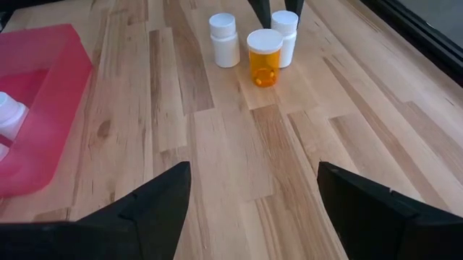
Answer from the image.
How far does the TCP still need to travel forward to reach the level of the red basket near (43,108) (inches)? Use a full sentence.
Along the tool axis, the red basket near (43,108) sits beyond the tool tip by 6.5 inches.
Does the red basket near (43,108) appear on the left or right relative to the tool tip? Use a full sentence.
To center on the red basket near (43,108), the arm must translate left.
